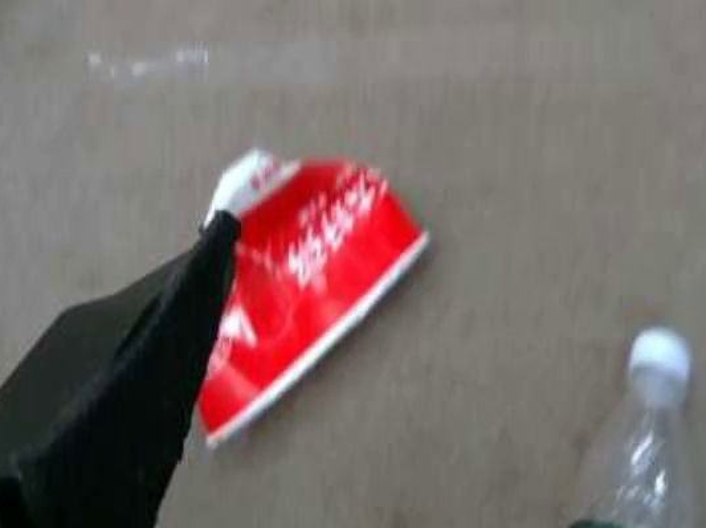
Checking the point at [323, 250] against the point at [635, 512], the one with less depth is the point at [635, 512].
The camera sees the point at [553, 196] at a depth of 42.3 centimeters.
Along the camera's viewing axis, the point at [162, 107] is 59.3 centimeters out.
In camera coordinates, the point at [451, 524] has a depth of 34.9 centimeters.
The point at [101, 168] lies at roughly 57.9 centimeters from the camera.
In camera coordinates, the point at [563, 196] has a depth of 42.0 centimeters.
